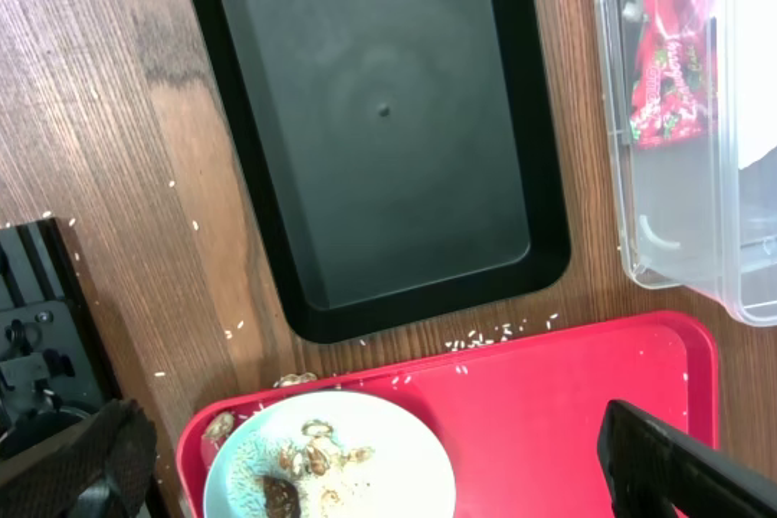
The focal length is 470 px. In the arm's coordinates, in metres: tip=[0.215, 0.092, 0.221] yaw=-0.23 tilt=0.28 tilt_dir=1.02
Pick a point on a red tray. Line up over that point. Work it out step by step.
Red tray: pixel (508, 397)
Going straight down, the gripper lands at: (346, 243)
Error right in the picture: about 0.125 m
Error up in the picture: about -0.122 m
Picture right, in the arm's axes = (cos(yaw), sin(yaw)) = (cos(-0.23), sin(-0.23)) = (0.974, -0.228)
Picture up, in the arm's axes = (-sin(yaw), cos(yaw)) = (0.228, 0.974)
Move = error right * picture right + error up * picture up = 0.125 * (0.974, -0.228) + (-0.122) * (0.228, 0.974) = (0.094, -0.147) m
New position = tip + move = (0.215, 0.092) + (0.094, -0.147) = (0.309, -0.055) m
Length of the move = sqrt(0.094^2 + (-0.147)^2) = 0.174 m
Lined up before the move (within 0.02 m)? 0.174 >= 0.02, so no
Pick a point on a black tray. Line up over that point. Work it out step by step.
Black tray: pixel (383, 92)
Going straight down, the gripper lands at: (346, 243)
Error right in the picture: about 0.025 m
Error up in the picture: about 0.100 m
Picture right, in the arm's axes = (cos(yaw), sin(yaw)) = (cos(-0.23), sin(-0.23)) = (0.974, -0.228)
Picture up, in the arm's axes = (-sin(yaw), cos(yaw)) = (0.228, 0.974)
Move = error right * picture right + error up * picture up = 0.025 * (0.974, -0.228) + 0.100 * (0.228, 0.974) = (0.047, 0.092) m
New position = tip + move = (0.215, 0.092) + (0.047, 0.092) = (0.262, 0.184) m
Length of the move = sqrt(0.047^2 + 0.092^2) = 0.103 m
Lined up before the move (within 0.02 m)? 0.103 >= 0.02, so no
